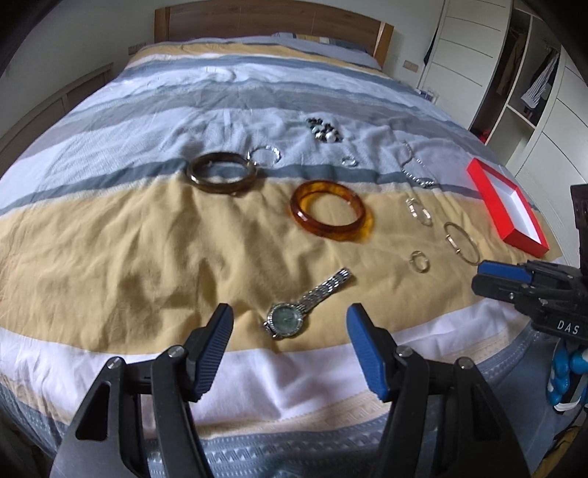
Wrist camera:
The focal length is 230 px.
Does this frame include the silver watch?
yes
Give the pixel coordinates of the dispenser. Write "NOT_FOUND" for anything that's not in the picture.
NOT_FOUND
